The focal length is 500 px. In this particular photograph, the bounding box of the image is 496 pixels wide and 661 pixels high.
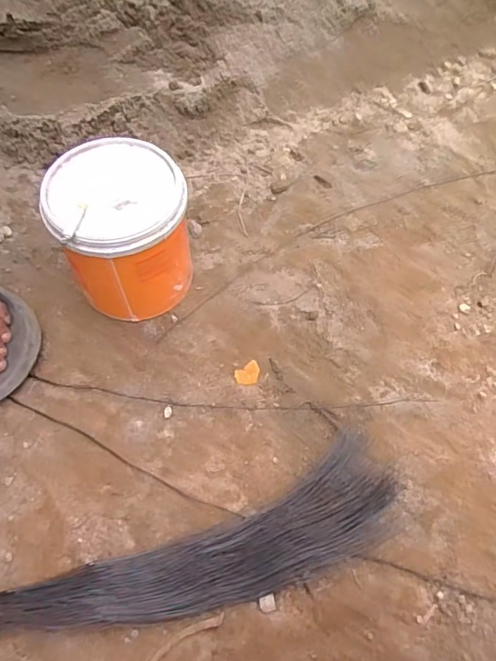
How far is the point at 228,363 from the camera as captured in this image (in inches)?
25.14

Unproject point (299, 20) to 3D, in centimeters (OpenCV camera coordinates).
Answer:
(9.2, -55.3, 89.3)

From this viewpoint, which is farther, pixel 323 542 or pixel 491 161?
pixel 491 161

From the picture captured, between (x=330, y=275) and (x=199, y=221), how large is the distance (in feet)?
0.72

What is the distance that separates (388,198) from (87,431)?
56.4cm

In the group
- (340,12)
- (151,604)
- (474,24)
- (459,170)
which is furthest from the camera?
(474,24)

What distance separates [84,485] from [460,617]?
0.41 metres

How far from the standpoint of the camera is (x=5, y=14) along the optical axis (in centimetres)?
85.4

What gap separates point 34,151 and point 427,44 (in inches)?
30.17

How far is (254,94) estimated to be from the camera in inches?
34.25

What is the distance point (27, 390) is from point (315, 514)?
37.5cm

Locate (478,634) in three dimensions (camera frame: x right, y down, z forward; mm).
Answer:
(224, 295, 486)

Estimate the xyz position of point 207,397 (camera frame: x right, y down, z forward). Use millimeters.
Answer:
(-50, 82, 612)

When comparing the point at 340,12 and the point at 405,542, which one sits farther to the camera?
the point at 340,12

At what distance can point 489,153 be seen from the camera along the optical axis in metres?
0.86

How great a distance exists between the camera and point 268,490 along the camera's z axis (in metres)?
0.55

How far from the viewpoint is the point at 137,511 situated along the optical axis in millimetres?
530

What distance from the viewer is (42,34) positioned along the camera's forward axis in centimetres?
87.5

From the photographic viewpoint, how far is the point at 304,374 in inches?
25.02

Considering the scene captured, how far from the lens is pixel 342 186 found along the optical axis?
805 mm

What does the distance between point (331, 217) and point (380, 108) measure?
11.29 inches

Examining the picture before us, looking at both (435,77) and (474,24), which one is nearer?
(435,77)

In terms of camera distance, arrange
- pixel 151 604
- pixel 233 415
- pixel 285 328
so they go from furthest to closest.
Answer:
pixel 285 328
pixel 233 415
pixel 151 604
